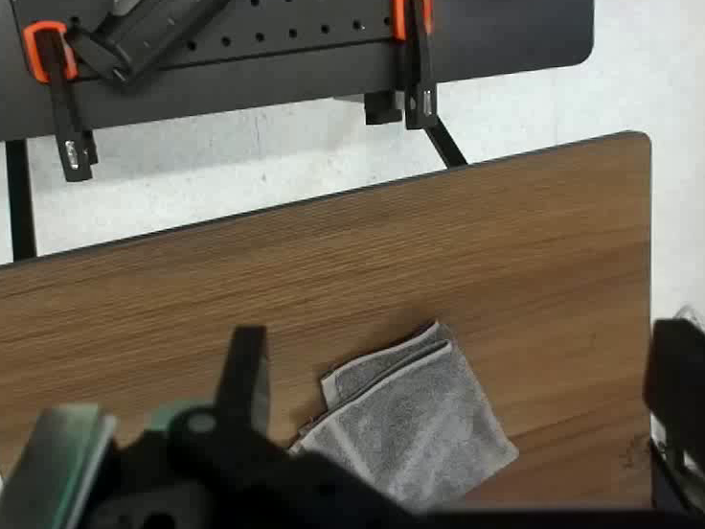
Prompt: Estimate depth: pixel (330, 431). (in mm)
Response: ~649 mm

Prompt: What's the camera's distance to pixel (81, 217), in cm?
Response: ~119.9 cm

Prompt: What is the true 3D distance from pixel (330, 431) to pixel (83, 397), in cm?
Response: ~21.9 cm

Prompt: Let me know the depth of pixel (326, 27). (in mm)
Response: ~563 mm

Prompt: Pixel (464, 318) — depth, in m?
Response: ~0.677 m

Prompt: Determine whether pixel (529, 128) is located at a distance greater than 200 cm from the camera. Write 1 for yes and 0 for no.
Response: 0

